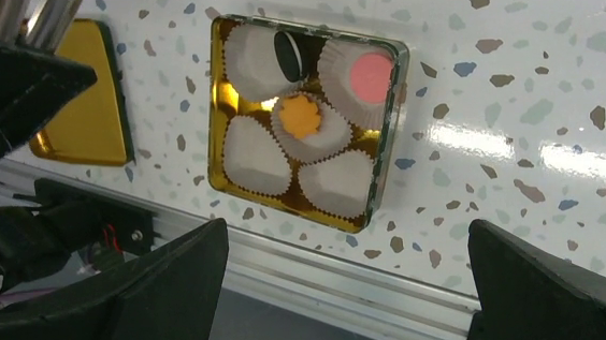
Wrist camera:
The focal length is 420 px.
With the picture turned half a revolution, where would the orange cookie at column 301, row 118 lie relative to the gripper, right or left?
right
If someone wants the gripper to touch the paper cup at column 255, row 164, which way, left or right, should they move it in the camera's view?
left
